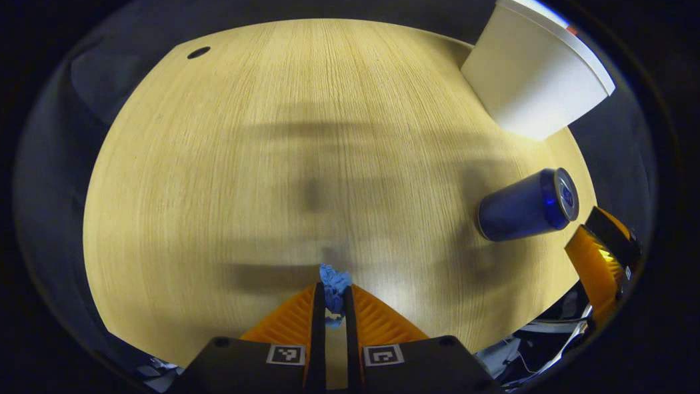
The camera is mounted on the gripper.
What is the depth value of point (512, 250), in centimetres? around 19.2 cm
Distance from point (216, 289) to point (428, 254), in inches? around 7.6 in
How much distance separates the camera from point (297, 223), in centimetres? around 16.9 cm
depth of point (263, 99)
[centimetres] around 20.0 cm
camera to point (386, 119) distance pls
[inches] around 8.3 in
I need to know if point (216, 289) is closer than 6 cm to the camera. nope
